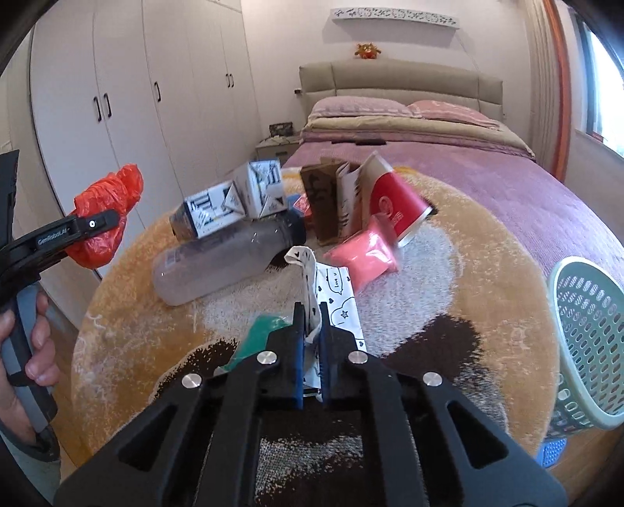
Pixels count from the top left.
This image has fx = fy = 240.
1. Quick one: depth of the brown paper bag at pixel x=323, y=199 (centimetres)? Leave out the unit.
21.9
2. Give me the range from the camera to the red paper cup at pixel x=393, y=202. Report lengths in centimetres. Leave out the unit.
20.3
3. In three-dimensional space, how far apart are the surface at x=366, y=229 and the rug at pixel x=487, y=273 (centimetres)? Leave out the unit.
12.9
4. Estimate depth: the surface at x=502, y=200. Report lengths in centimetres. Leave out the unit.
65.4
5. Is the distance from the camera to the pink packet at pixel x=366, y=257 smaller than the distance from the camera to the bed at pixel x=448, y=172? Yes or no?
yes
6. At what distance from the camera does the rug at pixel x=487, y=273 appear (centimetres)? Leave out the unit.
18.4
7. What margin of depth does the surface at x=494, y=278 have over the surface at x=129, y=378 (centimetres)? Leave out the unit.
3.1
